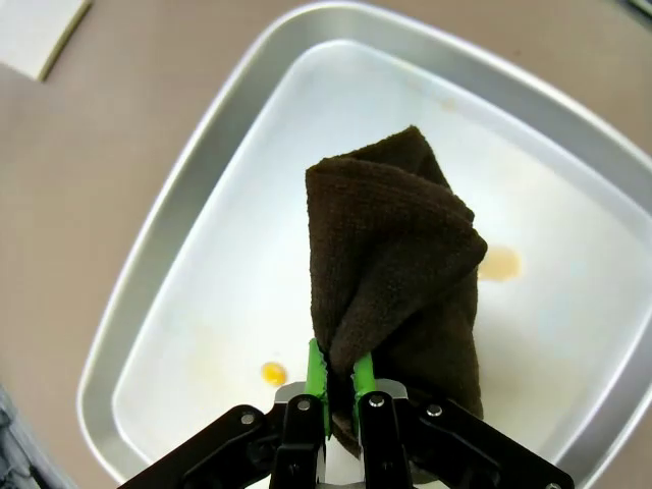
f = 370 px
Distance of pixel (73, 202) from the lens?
About 26.1 cm.
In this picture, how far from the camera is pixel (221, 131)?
About 20.6 cm.
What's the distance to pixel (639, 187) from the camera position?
About 15.4 cm.
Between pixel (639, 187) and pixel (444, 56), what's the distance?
About 13.5 cm.
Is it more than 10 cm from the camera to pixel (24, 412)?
Yes.
